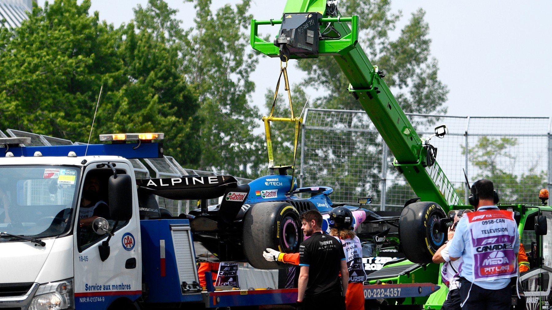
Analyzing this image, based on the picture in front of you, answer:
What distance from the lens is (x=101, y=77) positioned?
60.1m

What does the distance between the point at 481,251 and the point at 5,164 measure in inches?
174

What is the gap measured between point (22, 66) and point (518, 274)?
42.5m

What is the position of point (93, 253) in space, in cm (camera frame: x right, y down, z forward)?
(-160, 87, 1211)

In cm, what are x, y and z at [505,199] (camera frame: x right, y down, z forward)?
(513, 101, 3083)

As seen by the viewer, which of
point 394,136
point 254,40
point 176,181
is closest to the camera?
point 176,181

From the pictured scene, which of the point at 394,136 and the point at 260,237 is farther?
the point at 394,136

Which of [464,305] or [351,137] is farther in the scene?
[351,137]

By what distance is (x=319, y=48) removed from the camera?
1750 centimetres

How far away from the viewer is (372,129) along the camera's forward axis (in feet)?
96.6

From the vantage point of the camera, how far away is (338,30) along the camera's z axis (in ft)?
60.2

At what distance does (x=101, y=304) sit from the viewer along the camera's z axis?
12289 mm

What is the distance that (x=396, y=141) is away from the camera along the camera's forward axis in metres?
21.6

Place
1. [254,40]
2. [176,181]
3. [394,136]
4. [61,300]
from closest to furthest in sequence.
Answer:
[61,300], [176,181], [254,40], [394,136]

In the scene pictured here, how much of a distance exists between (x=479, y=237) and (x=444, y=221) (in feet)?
28.4

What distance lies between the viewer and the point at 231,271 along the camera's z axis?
1552 cm

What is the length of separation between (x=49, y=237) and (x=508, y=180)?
20.3m

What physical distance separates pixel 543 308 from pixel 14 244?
1069cm

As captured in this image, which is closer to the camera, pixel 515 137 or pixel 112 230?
pixel 112 230

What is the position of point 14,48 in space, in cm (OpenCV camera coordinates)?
(-1043, -426, 5509)

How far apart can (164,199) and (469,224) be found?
10692 mm

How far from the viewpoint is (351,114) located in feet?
98.9

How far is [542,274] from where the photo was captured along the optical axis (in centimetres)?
1995
